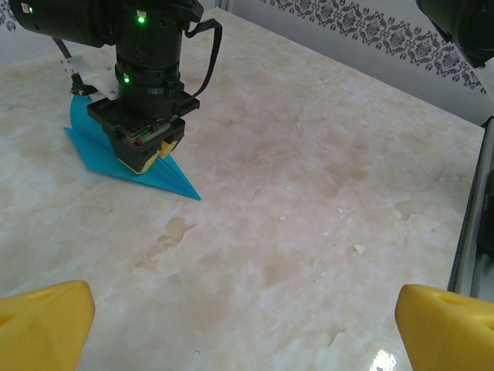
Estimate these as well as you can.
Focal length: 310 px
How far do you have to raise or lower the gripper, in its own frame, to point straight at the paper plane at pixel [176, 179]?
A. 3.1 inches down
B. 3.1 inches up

A.

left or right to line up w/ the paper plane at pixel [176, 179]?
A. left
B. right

A.

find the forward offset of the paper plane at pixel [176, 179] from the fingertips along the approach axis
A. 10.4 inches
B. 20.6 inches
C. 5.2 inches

A.

